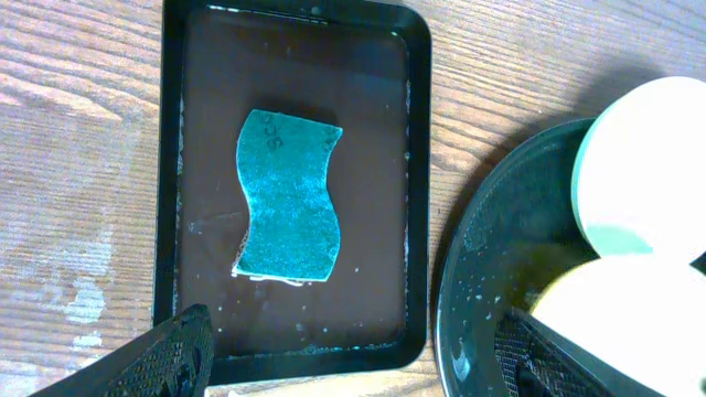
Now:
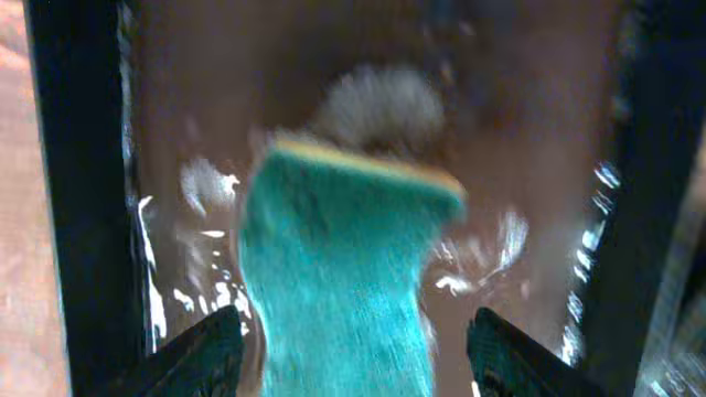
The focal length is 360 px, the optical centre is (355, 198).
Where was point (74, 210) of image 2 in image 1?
[161, 177]
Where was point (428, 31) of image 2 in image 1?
[319, 105]
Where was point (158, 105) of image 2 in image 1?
[191, 137]
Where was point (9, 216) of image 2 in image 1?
[95, 199]
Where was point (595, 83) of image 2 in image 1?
[394, 127]
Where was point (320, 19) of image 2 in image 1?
[270, 100]
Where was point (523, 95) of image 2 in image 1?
[364, 132]
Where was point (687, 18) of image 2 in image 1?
[419, 101]
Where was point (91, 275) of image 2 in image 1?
[162, 212]
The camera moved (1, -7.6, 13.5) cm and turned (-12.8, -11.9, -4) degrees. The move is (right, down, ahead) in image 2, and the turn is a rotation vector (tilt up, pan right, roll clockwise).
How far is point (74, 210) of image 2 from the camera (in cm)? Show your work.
In image 1: (161, 177)
Lens distortion: small
Corrected for the turn = (161, 177) rotated by (12.8, 11.9, 4) degrees = (248, 88)
Disparity in x = 248 - 74 = 174 px
Pixels from centre = 248 - 355 = -107 px
Depth = (focal length × move right - pixels from centre × move ahead) / disparity = (360 × 1 - (-107) × 13.5) / 174 = (360 - (-1444.5)) / 174 = 1804.5 / 174 = 10.4 cm
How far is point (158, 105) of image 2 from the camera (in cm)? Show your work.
In image 1: (191, 137)
Lens distortion: small
Corrected for the turn = (191, 137) rotated by (12.8, 11.9, 4) degrees = (274, 48)
Disparity in x = 274 - 158 = 116 px
Pixels from centre = 274 - 355 = -81 px
Depth = (focal length × move right - pixels from centre × move ahead) / disparity = (360 × 1 - (-81) × 13.5) / 116 = (360 - (-1093.5)) / 116 = 1453.5 / 116 = 12.5 cm
